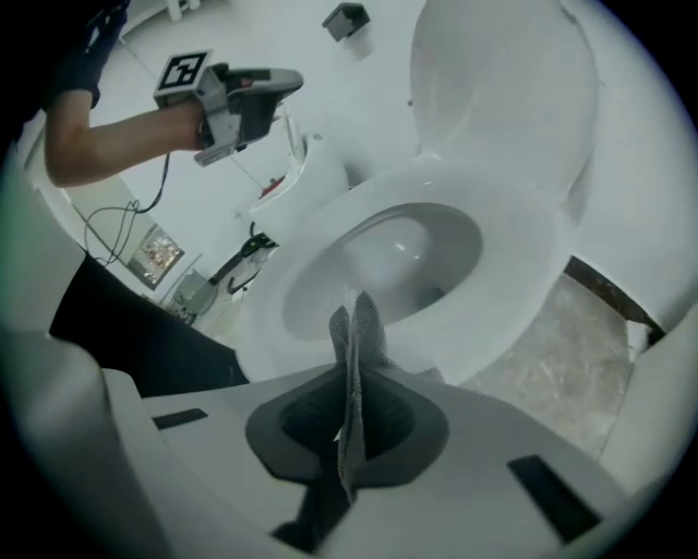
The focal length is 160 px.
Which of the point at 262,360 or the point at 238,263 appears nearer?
the point at 262,360

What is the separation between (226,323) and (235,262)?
2.656 feet

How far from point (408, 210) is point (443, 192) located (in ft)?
0.249

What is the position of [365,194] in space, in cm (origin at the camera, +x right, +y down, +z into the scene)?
(2.6, -17.4, 31.5)

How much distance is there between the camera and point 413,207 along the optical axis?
0.994ft

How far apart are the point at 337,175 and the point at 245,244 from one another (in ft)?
3.706

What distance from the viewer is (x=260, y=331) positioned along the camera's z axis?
0.645ft

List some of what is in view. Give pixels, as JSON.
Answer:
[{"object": "cloth", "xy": [357, 324]}]

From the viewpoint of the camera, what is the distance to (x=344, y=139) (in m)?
0.988

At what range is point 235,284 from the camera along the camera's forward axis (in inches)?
52.46

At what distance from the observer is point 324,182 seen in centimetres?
86.8

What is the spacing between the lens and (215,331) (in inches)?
40.20

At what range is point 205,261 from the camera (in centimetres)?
140.7

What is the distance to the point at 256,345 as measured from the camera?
0.588 ft

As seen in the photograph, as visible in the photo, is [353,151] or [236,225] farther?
[236,225]

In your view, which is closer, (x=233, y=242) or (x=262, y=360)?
(x=262, y=360)

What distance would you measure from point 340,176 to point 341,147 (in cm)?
43.4

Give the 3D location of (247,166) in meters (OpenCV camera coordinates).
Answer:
(-0.989, -1.060, 1.209)
